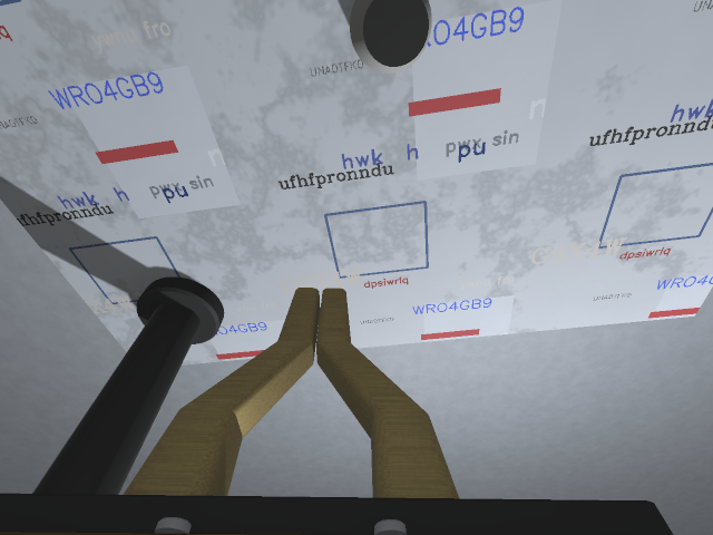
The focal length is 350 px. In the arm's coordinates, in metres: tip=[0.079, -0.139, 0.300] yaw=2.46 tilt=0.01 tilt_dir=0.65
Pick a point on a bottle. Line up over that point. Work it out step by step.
Bottle: at (390, 32)
Where the gripper would land: (342, 130)
Offset right in the image ≈ 0.026 m
Offset up in the image ≈ 0.071 m
Image right, in the arm's axes = (cos(yaw), sin(yaw)) = (cos(2.46), sin(2.46)) = (-0.777, 0.630)
Image up, in the arm's axes = (-sin(yaw), cos(yaw)) = (-0.630, -0.777)
Move = offset right · image right + offset up · image up = 0.026 · (-0.777, 0.630) + 0.071 · (-0.630, -0.777) = (-0.065, -0.039) m
Goal = tip + move = (0.079, -0.139) + (-0.065, -0.039) = (0.014, -0.178) m
Length of the move = √((-0.065)² + (-0.039)²) = 0.076 m
Lined up before the move (within 0.02 m)? 0.076 ≥ 0.02, so no
